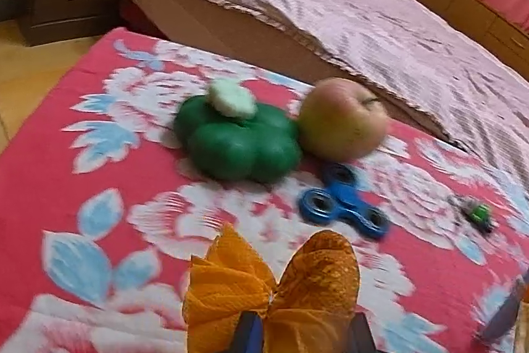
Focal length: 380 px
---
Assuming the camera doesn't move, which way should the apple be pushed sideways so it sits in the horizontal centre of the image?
left
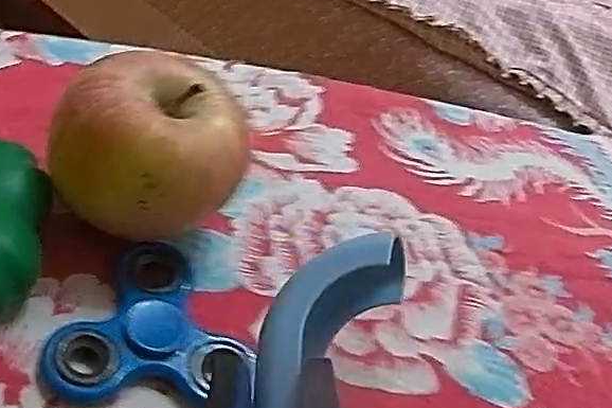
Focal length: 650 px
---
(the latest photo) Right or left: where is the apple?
left
